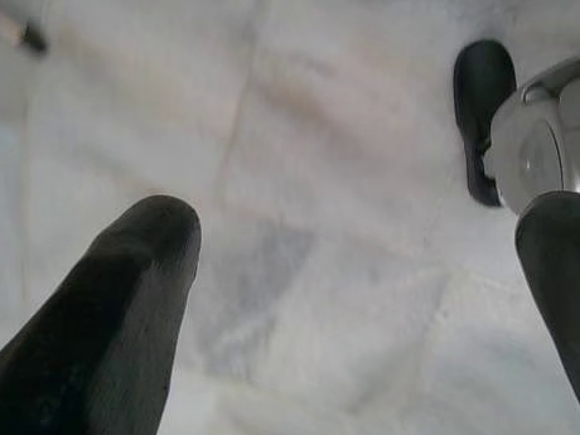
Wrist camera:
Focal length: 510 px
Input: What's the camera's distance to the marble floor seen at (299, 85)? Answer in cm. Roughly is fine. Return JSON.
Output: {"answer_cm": 61}
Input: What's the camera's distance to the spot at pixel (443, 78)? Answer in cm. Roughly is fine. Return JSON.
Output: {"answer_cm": 58}
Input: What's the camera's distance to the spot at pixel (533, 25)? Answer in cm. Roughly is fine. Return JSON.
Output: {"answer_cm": 55}
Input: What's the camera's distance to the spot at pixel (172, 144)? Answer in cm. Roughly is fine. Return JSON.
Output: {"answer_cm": 66}
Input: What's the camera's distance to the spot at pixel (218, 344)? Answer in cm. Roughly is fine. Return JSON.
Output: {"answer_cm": 72}
